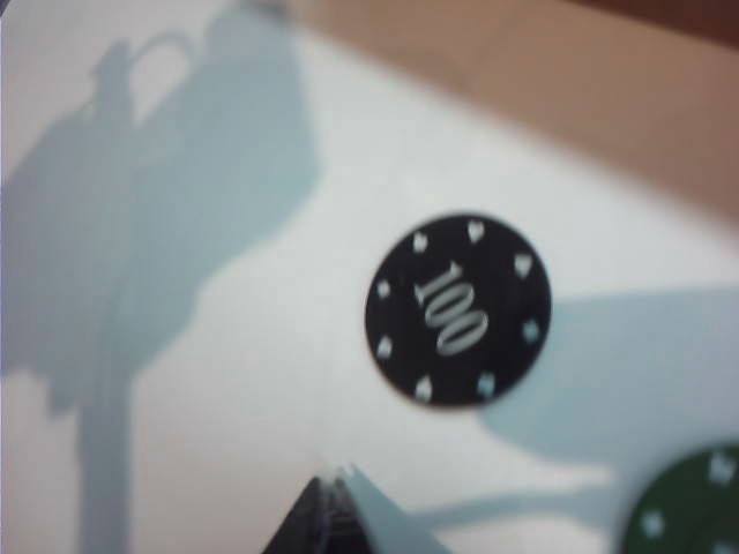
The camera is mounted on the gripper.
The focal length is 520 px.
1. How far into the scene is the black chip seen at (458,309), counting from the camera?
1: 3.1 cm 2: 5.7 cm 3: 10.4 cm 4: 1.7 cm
3
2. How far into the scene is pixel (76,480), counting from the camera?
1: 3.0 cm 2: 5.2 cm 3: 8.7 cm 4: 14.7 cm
4
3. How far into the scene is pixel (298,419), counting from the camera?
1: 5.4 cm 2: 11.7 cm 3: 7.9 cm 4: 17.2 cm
2
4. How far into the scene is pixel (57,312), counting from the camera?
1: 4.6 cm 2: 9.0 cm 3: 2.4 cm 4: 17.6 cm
4
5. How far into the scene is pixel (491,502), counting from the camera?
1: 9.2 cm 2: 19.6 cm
1
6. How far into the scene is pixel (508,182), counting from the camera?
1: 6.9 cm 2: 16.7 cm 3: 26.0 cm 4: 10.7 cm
4
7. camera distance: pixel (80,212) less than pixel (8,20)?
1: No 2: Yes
2
